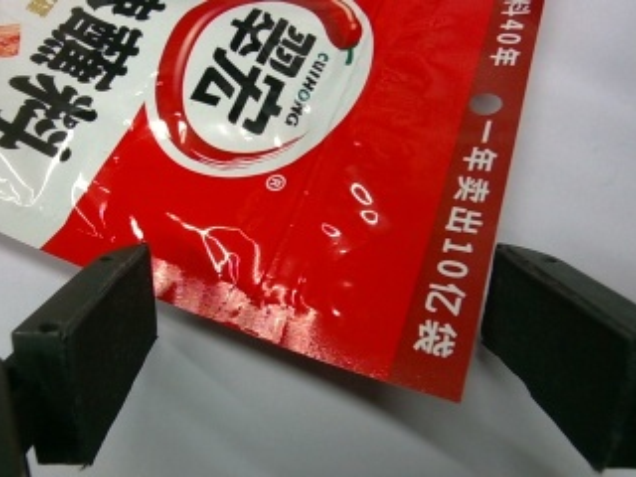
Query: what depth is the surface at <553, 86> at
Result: 0.137 metres
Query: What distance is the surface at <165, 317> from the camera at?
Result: 0.105 metres
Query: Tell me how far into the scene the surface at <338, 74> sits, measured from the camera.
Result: 0.128 metres
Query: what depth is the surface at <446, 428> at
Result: 0.099 metres
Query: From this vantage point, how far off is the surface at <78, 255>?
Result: 0.103 metres
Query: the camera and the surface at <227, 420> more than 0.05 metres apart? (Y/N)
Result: Y
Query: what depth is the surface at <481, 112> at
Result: 0.118 metres
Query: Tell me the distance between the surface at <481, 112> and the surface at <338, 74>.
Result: 0.041 metres
